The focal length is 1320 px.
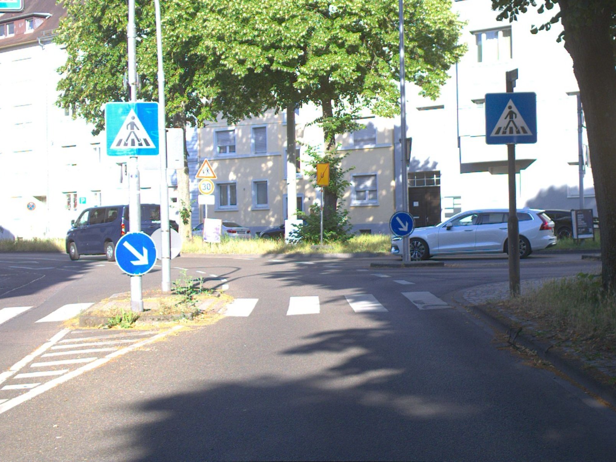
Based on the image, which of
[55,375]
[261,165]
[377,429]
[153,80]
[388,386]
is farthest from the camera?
[261,165]

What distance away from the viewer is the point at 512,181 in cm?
6113

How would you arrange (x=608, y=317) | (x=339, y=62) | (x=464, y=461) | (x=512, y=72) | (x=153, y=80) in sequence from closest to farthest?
(x=464, y=461)
(x=608, y=317)
(x=339, y=62)
(x=153, y=80)
(x=512, y=72)

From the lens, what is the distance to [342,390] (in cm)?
1128

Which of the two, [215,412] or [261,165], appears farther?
[261,165]

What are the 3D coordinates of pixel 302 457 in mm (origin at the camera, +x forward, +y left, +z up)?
(8311, 36, -1414)

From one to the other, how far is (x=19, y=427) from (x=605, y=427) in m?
4.14

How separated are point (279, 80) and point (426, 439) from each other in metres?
41.5

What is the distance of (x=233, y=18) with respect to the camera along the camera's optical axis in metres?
42.7

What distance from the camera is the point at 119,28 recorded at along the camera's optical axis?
51.4m

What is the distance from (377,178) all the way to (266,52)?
2475 cm

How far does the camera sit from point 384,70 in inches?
1764

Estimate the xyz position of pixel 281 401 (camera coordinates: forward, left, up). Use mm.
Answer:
(10689, 216, -1369)

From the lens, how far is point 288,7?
43.2 m

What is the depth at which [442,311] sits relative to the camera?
19.0m

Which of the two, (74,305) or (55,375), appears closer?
(55,375)

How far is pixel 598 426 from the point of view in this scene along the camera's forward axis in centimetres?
942

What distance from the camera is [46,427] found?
9254 mm

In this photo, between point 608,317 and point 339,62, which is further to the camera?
point 339,62

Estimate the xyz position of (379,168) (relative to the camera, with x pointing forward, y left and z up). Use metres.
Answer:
(66.53, -3.62, 3.12)

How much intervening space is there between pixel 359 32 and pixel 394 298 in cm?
2305

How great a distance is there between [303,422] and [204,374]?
9.66 ft

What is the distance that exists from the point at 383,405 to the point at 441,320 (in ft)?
24.5
